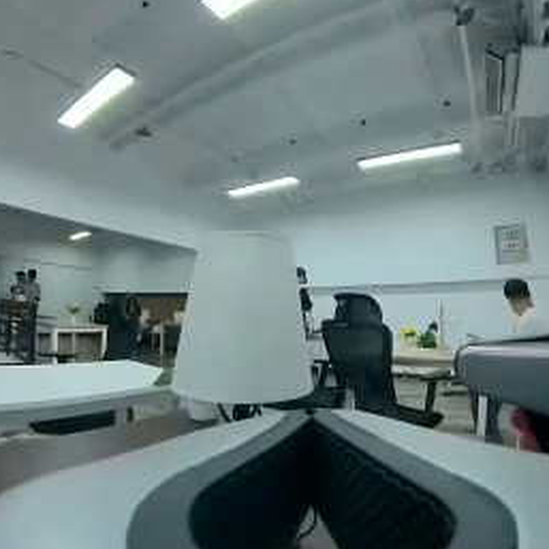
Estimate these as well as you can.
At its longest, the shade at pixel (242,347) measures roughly 16.9 centimetres.
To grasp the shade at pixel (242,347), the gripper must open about 11.9 centimetres.
